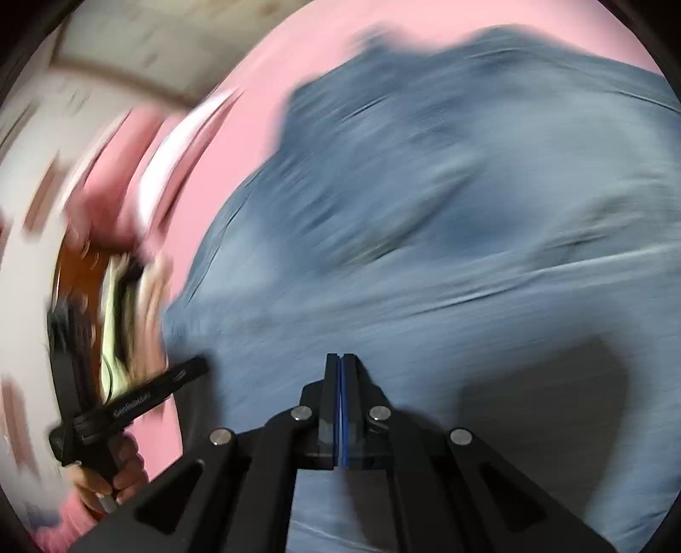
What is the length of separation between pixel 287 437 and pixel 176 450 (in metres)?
0.42

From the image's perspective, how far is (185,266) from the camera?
14.01 inches

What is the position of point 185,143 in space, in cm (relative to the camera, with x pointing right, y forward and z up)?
(-35.9, 45.0, 34.5)

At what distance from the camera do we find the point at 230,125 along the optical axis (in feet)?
1.35

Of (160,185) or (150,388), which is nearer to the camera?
(150,388)

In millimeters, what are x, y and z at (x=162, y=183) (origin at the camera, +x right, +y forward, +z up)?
(-408, 456, 250)

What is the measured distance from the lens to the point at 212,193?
0.35 metres

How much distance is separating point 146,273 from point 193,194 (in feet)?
0.60

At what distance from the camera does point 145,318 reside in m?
0.33

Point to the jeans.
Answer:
[468, 212]

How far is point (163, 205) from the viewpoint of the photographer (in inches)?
18.47

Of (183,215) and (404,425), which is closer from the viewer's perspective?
(404,425)

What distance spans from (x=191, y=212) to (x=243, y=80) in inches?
19.65

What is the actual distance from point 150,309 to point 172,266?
0.10m

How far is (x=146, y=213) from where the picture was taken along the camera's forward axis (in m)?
0.46

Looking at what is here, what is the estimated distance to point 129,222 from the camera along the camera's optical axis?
2.681 feet

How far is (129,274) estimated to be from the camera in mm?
338

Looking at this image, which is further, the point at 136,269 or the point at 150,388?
the point at 136,269
